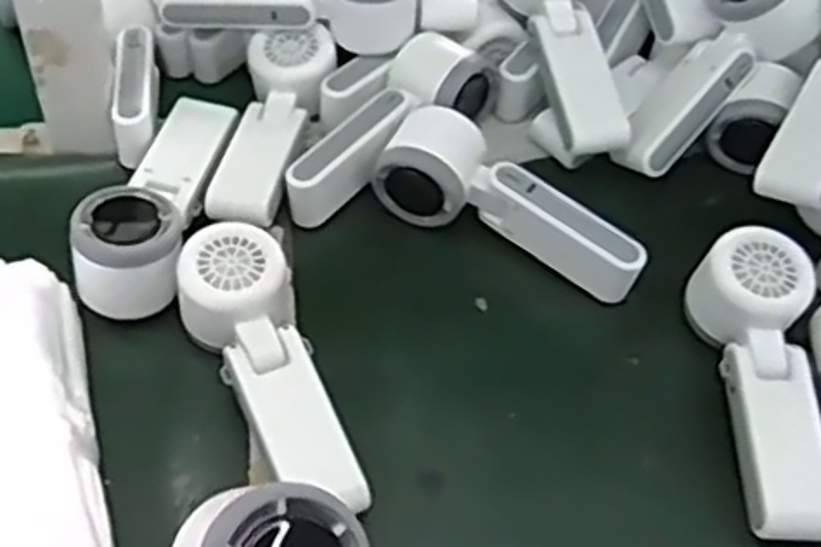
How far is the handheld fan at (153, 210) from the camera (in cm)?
59.5
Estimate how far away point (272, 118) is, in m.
0.613
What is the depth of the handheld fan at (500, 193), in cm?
60.7
